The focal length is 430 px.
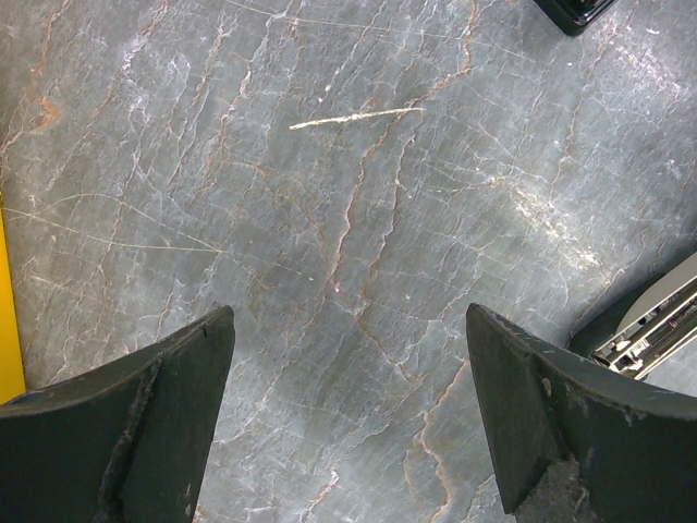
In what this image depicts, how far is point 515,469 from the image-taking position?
10.5 cm

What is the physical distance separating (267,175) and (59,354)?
6.04 inches

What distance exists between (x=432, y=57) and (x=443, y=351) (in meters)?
0.15

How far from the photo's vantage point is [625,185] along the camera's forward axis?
0.21m

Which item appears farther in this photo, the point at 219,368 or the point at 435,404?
the point at 435,404

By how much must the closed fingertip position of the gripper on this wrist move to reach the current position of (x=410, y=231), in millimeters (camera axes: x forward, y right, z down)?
(71, 31, -35)

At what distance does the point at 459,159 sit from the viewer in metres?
0.22

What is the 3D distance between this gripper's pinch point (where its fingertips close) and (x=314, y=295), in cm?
7.8

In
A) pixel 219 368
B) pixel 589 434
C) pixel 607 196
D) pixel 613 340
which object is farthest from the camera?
pixel 607 196

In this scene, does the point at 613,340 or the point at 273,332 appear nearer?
the point at 613,340

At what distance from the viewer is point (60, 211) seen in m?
0.23

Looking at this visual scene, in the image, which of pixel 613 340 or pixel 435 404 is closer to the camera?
pixel 613 340

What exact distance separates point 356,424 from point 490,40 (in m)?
0.21

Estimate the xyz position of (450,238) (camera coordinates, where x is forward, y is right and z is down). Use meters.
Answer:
(0.219, 0.049, -0.013)

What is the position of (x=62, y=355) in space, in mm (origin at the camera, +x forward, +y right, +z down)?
(235, -163, 52)

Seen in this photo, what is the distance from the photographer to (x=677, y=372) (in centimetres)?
21.6

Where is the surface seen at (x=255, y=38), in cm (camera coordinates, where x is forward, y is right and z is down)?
(22.0, -5.2, -11.6)

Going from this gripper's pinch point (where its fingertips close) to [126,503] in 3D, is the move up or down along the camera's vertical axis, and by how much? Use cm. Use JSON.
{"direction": "down", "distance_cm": 2.6}

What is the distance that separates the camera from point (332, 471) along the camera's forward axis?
22.9 cm

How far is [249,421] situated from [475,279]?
0.14 m

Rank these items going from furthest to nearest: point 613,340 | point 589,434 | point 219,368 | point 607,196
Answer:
point 607,196 > point 613,340 > point 219,368 > point 589,434

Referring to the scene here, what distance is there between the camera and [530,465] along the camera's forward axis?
0.315ft

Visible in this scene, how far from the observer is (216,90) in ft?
0.73

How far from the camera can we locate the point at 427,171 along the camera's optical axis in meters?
0.22

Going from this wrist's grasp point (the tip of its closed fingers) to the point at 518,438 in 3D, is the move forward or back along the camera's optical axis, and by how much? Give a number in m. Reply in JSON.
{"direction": "back", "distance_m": 0.046}

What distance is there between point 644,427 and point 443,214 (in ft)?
0.55

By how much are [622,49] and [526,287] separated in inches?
5.00
